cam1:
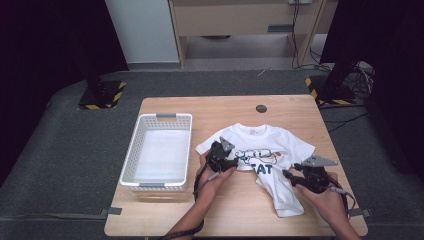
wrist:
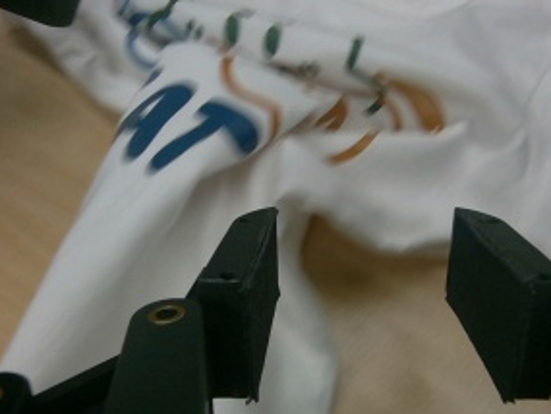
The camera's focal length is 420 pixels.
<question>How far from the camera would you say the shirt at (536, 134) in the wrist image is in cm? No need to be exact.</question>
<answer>17 cm.</answer>
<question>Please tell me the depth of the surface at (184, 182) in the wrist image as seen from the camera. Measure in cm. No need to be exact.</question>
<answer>Around 12 cm.</answer>
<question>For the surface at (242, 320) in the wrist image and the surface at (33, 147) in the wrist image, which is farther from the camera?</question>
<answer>The surface at (33, 147) in the wrist image is further away.</answer>
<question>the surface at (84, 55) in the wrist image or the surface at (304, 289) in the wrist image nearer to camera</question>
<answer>Should be the surface at (304, 289) in the wrist image.</answer>
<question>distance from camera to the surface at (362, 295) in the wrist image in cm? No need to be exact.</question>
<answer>Close to 15 cm.</answer>
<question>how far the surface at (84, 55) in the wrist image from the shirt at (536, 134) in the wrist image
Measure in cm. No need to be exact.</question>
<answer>Around 22 cm, point to point.</answer>
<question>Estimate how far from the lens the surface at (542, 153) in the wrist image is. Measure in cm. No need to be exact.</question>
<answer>The camera is 17 cm from the surface at (542, 153) in the wrist image.</answer>
